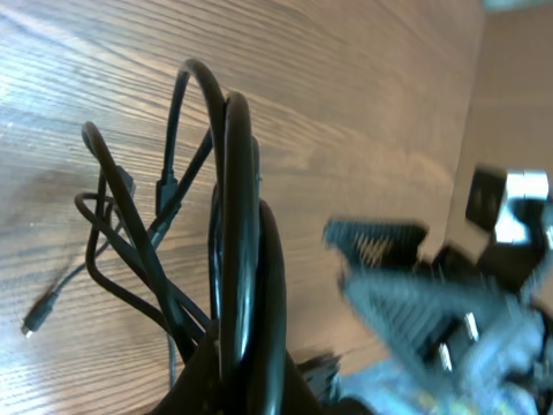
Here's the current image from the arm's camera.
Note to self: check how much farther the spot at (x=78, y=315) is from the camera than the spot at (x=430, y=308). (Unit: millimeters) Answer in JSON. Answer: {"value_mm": 134}
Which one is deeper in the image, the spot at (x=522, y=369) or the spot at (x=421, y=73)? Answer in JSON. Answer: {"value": "spot at (x=421, y=73)"}
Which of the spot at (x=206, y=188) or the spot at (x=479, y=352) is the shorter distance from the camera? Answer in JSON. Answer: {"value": "spot at (x=479, y=352)"}
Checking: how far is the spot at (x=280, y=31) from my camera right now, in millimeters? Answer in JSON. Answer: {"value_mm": 453}
